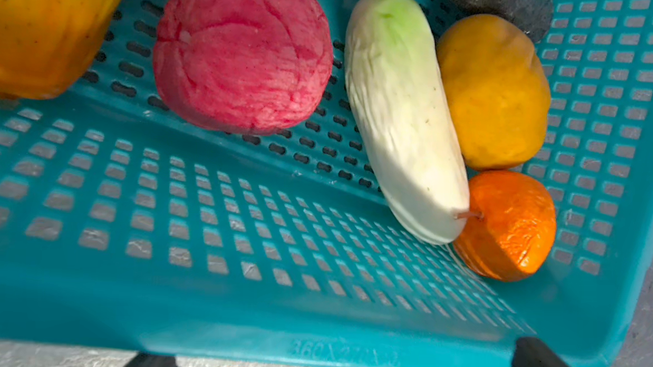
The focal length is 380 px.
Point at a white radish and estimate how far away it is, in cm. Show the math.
Position in the image: (394, 86)
Edge pixels: (359, 130), (448, 109)
Apparent size = √((448 - 359)² + (130 - 109)²) = 91 px
Actual size ≈ 4.6 cm
Depth = focal length × actual size / apparent size = 380 × 4.6 / 91 = 19.2 cm
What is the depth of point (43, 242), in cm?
8.3
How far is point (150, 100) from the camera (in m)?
0.168
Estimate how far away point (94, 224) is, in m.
0.096
